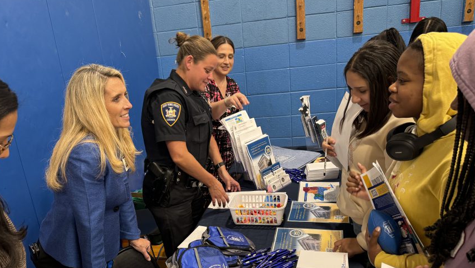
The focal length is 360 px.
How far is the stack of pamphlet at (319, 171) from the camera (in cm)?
256.2
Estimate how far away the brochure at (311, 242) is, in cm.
176.2
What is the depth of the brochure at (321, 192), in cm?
229.7
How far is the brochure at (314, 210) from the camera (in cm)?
202.5
